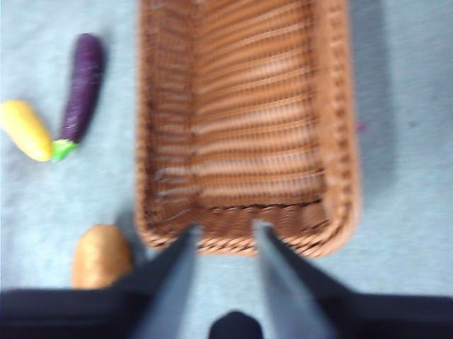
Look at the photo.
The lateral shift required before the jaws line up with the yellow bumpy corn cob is 0.293 meters to the left.
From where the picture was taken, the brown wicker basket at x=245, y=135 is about 0.310 meters away.
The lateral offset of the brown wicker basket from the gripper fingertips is 0.014 meters to the right.
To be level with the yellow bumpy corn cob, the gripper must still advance 0.325 meters.
